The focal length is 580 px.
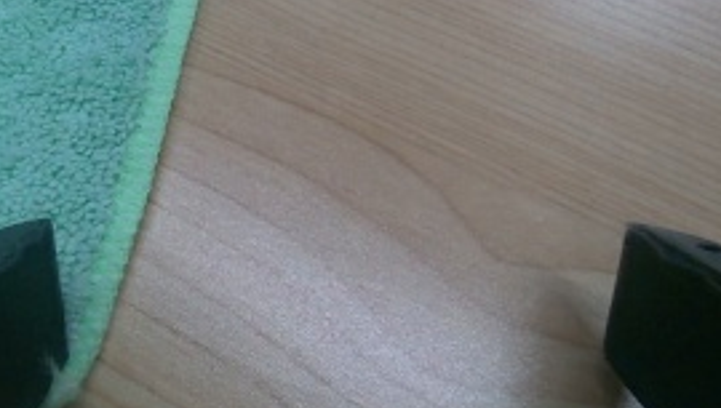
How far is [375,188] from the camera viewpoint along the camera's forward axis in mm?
113

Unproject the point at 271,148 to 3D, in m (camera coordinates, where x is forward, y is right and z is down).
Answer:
(0.114, -0.018, -0.011)

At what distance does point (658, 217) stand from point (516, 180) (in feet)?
0.09

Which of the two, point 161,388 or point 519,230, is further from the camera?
point 519,230

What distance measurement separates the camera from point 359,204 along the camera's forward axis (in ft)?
0.36

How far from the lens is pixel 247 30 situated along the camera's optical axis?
4.94 inches

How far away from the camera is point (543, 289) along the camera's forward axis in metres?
0.11

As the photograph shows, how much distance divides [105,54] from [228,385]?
0.07 metres

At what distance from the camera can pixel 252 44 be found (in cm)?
12.4

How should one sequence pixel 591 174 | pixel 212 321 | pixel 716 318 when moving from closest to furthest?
1. pixel 716 318
2. pixel 212 321
3. pixel 591 174

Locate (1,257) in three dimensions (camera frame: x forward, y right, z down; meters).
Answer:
(0.068, -0.046, 0.007)

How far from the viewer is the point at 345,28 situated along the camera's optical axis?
0.13 metres

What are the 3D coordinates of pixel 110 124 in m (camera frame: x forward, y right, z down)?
(0.111, -0.050, -0.016)

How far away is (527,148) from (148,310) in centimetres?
8.0

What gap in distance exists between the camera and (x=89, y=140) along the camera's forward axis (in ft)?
0.36

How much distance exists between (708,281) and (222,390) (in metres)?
0.07

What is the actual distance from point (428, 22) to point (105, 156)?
0.08 m

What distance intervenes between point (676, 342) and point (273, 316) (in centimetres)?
5.9

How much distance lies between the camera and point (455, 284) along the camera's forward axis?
0.351 ft

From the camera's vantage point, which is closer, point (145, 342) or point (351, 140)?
point (145, 342)

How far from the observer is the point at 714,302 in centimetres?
7.5

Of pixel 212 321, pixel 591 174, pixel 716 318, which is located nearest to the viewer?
pixel 716 318

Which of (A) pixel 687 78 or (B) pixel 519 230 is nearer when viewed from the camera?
(B) pixel 519 230
